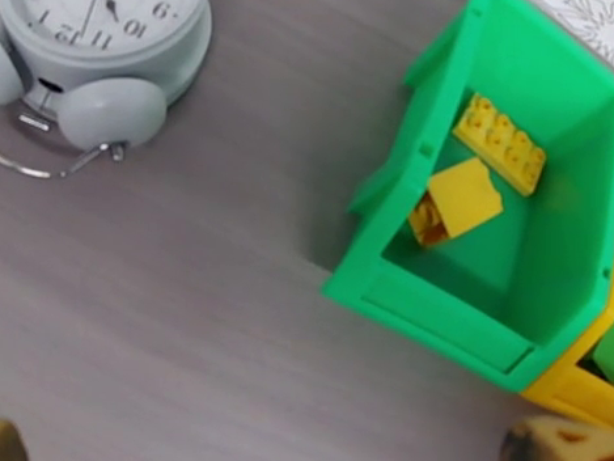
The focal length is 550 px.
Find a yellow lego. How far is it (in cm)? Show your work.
Location: (462, 198)
Edges: (438, 173), (465, 232)
Span in pixels = √((465 - 438)² + (232 - 173)²) = 65 px
Real span ≈ 3.2 cm
Depth = focal length × real span / span in pixels = 550 × 3.2 / 65 = 27.1 cm
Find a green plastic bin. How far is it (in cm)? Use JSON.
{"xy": [498, 297], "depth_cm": 28.5}
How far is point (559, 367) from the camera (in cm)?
22.8
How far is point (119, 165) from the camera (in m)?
0.260
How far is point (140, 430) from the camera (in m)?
0.226
